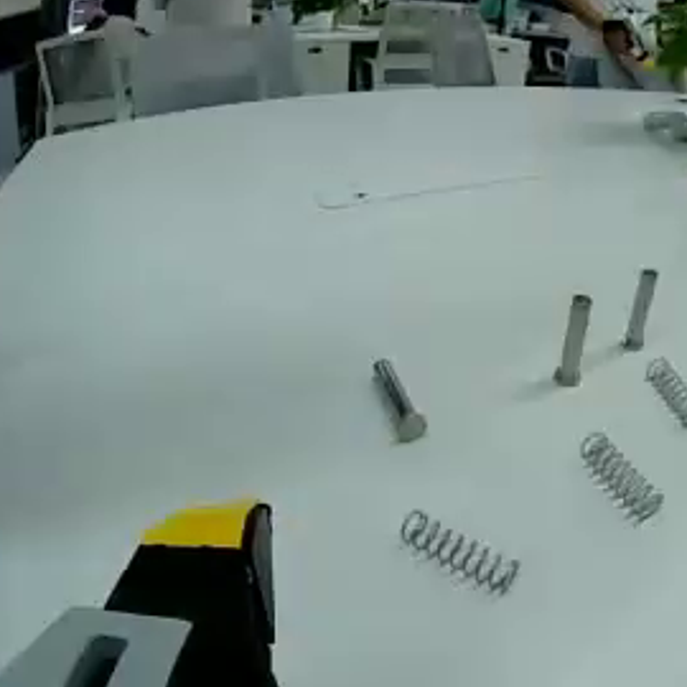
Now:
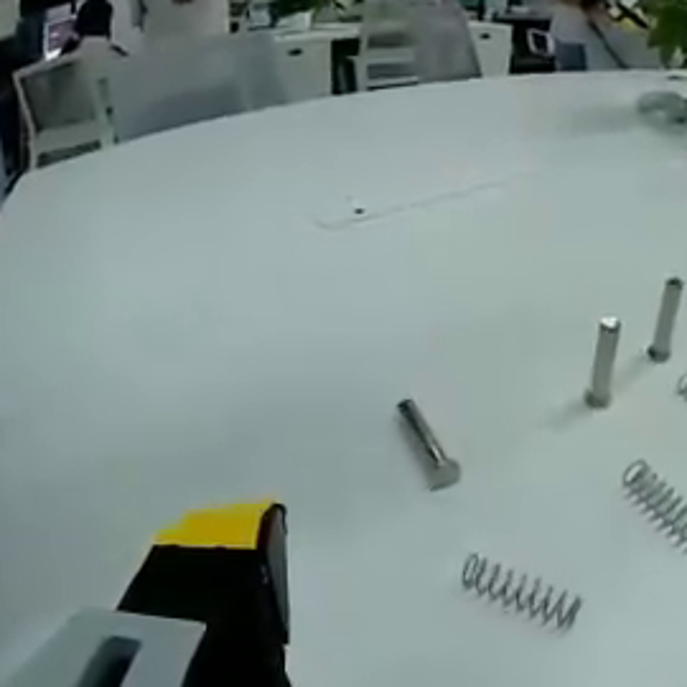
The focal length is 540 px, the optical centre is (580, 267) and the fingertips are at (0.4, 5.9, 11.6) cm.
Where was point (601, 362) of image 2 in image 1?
[572, 340]
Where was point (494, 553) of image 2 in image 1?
[438, 512]
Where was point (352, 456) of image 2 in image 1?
[323, 413]
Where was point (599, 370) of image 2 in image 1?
[570, 348]
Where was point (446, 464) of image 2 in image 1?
[413, 418]
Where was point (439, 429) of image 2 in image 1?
[410, 388]
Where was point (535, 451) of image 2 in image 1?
[500, 417]
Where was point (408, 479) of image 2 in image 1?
[375, 431]
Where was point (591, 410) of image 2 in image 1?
[560, 388]
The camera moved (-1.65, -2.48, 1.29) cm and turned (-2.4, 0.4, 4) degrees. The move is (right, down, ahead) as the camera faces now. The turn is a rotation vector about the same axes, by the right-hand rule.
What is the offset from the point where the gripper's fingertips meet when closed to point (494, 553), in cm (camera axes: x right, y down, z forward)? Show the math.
In image 1: (438, 512)
Lens distortion: too large to triangulate
Depth by eye ≈ 22.1 cm
Right of the camera ≈ -3.9 cm
Down from the camera ≈ 13.1 cm
Offset = (right, down, depth) − fingertips = (-3.9, 13.1, 22.1) − (0.4, 5.9, 11.6) = (-4.3, 7.2, 10.5) cm
Is that point where the fingertips would close? no
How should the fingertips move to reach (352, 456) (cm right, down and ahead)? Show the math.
In image 1: (323, 413)
Lens distortion: too large to triangulate
Depth by eye ≈ 25.9 cm
Right of the camera ≈ -12.2 cm
Down from the camera ≈ 10.1 cm
Offset = (right, down, depth) − fingertips = (-12.2, 10.1, 25.9) − (0.4, 5.9, 11.6) = (-12.6, 4.2, 14.3) cm
Is that point where the fingertips would close? no
